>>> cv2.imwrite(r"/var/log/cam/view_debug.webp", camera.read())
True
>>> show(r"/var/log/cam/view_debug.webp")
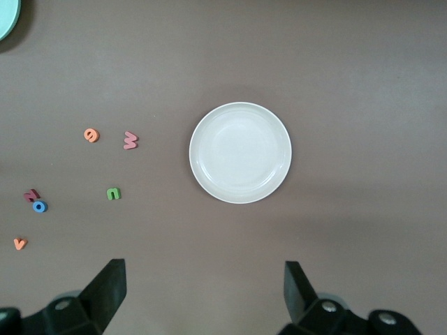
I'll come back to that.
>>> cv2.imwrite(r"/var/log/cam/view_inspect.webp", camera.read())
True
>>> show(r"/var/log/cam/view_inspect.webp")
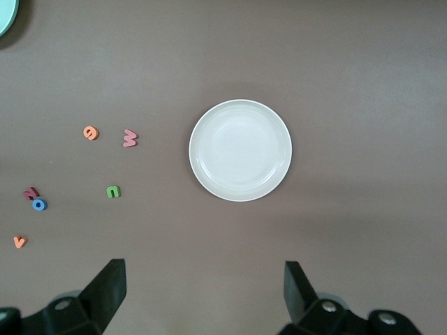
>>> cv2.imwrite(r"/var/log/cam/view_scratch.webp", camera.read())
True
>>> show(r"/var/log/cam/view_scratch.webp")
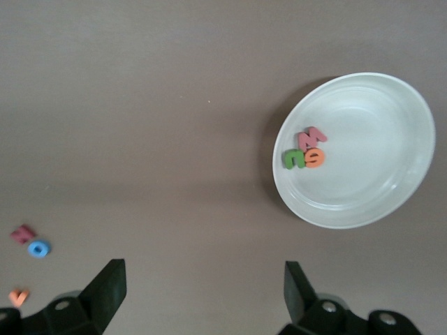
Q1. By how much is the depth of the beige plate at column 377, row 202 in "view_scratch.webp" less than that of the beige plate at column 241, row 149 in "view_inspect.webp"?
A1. 175 mm

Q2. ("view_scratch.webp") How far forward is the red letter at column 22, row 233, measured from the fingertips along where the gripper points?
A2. 201 mm

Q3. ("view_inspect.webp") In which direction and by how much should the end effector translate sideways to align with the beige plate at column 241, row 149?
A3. right 46 mm

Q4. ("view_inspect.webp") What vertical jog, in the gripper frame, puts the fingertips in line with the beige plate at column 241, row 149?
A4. up 53 mm

